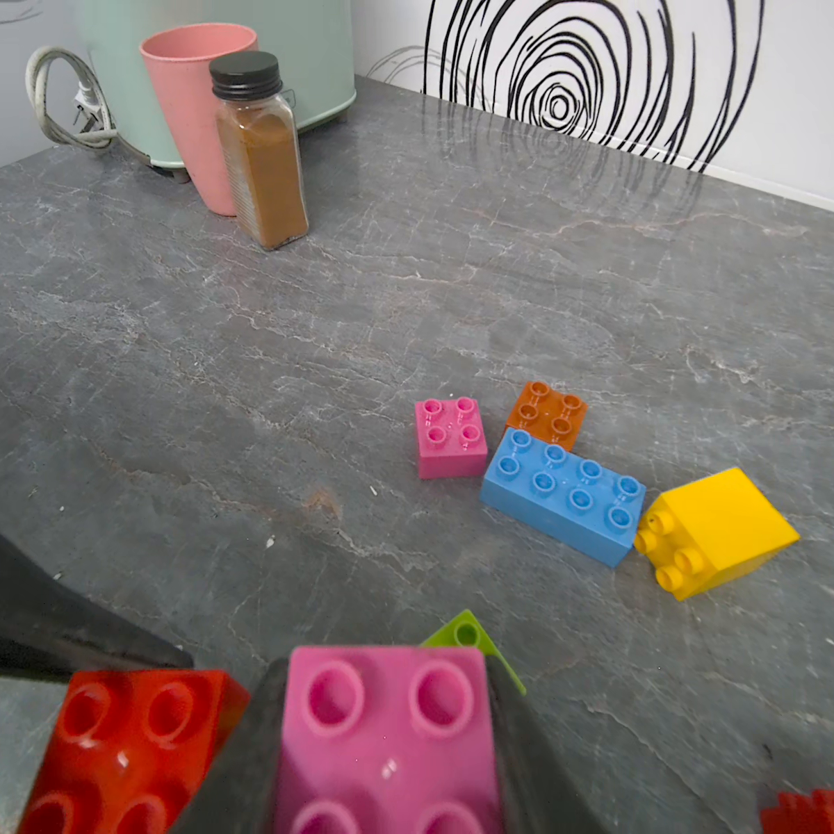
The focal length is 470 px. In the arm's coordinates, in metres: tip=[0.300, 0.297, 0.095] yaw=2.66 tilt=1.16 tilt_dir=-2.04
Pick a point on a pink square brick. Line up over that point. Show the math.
Pink square brick: at (387, 737)
Where the gripper would land: (386, 681)
Gap right in the picture ≈ 0.001 m
Gap up in the picture ≈ -0.013 m
Picture right, in the arm's axes = (cos(yaw), sin(yaw)) = (cos(2.66), sin(2.66)) = (-0.886, 0.463)
Picture up, in the arm's axes = (-sin(yaw), cos(yaw)) = (-0.463, -0.886)
Move = gap right × picture right + gap up × picture up = 0.001 × (-0.886, 0.463) + (-0.013) × (-0.463, -0.886) = (0.005, 0.012) m
Target = tip + move = (0.300, 0.297) + (0.005, 0.012) = (0.305, 0.309) m
Length of the move = √(0.005² + 0.012²) = 0.013 m
Lined up already (within 0.02 m)? 0.013 < 0.02, so yes
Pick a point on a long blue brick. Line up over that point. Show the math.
Long blue brick: at (564, 494)
Where the gripper would land: (386, 681)
Gap right in the picture ≈ 0.075 m
Gap up in the picture ≈ 0.083 m
Picture right, in the arm's axes = (cos(yaw), sin(yaw)) = (cos(2.66), sin(2.66)) = (-0.886, 0.463)
Picture up, in the arm's axes = (-sin(yaw), cos(yaw)) = (-0.463, -0.886)
Move = gap right × picture right + gap up × picture up = 0.075 × (-0.886, 0.463) + 0.083 × (-0.463, -0.886) = (-0.105, -0.039) m
Target = tip + move = (0.300, 0.297) + (-0.105, -0.039) = (0.195, 0.258) m
Length of the move = √((-0.105)² + (-0.039)²) = 0.112 m
Lined up already (within 0.02 m)? 0.112 ≥ 0.02, so no
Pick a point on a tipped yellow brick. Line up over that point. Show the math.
Tipped yellow brick: at (715, 530)
Where the gripper would land: (386, 681)
Gap right in the picture ≈ 0.125 m
Gap up in the picture ≈ 0.062 m
Picture right, in the arm's axes = (cos(yaw), sin(yaw)) = (cos(2.66), sin(2.66)) = (-0.886, 0.463)
Picture up, in the arm's axes = (-sin(yaw), cos(yaw)) = (-0.463, -0.886)
Move = gap right × picture right + gap up × picture up = 0.125 × (-0.886, 0.463) + 0.062 × (-0.463, -0.886) = (-0.139, 0.003) m
Target = tip + move = (0.300, 0.297) + (-0.139, 0.003) = (0.161, 0.300) m
Length of the move = √((-0.139)² + 0.003²) = 0.139 m
Lined up already (within 0.02 m)? 0.139 ≥ 0.02, so no
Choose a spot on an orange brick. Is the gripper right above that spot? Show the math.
Orange brick: at (547, 412)
Where the gripper would land: (386, 681)
Gap right in the picture ≈ 0.077 m
Gap up in the picture ≈ 0.127 m
Picture right, in the arm's axes = (cos(yaw), sin(yaw)) = (cos(2.66), sin(2.66)) = (-0.886, 0.463)
Picture up, in the arm's axes = (-sin(yaw), cos(yaw)) = (-0.463, -0.886)
Move = gap right × picture right + gap up × picture up = 0.077 × (-0.886, 0.463) + 0.127 × (-0.463, -0.886) = (-0.127, -0.077) m
Target = tip + move = (0.300, 0.297) + (-0.127, -0.077) = (0.173, 0.220) m
Length of the move = √((-0.127)² + (-0.077)²) = 0.149 m
Lined up (within 0.02 m)? 0.149 ≥ 0.02, so no
